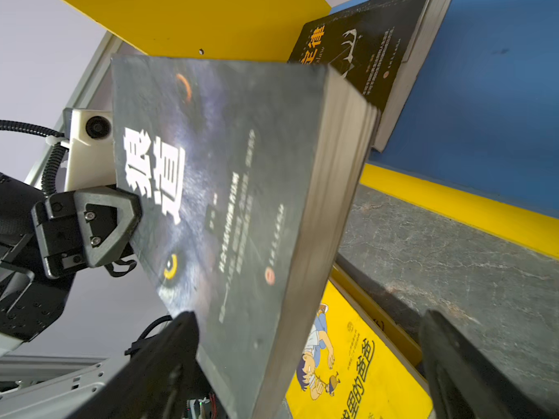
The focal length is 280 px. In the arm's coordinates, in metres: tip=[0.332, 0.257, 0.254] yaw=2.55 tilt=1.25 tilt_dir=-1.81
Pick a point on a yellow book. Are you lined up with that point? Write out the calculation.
Yellow book: at (357, 384)
Going straight down, the gripper lands at: (512, 358)
Gap right in the image ≈ -0.129 m
Gap up in the image ≈ -0.014 m
Image right, in the arm's axes = (cos(yaw), sin(yaw)) = (cos(2.55), sin(2.55)) = (-0.830, 0.558)
Image up, in the arm's axes = (-sin(yaw), cos(yaw)) = (-0.558, -0.830)
Move = gap right · image right + gap up · image up = -0.129 · (-0.830, 0.558) + (-0.014) · (-0.558, -0.830) = (0.115, -0.060) m
New position = tip + move = (0.332, 0.257) + (0.115, -0.060) = (0.447, 0.197) m
Length of the move = √(0.115² + (-0.060)²) = 0.130 m
Lined up (within 0.02 m)? 0.130 ≥ 0.02, so no
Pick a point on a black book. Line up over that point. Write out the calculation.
Black book: at (242, 141)
Going straight down, the gripper lands at: (512, 358)
Gap right in the image ≈ -0.009 m
Gap up in the image ≈ 0.067 m
Image right, in the arm's axes = (cos(yaw), sin(yaw)) = (cos(2.55), sin(2.55)) = (-0.830, 0.558)
Image up, in the arm's axes = (-sin(yaw), cos(yaw)) = (-0.558, -0.830)
Move = gap right · image right + gap up · image up = -0.009 · (-0.830, 0.558) + 0.067 · (-0.558, -0.830) = (-0.030, -0.061) m
New position = tip + move = (0.332, 0.257) + (-0.030, -0.061) = (0.302, 0.196) m
Length of the move = √((-0.030)² + (-0.061)²) = 0.068 m
Lined up before moving (within 0.02 m)? 0.068 ≥ 0.02, so no
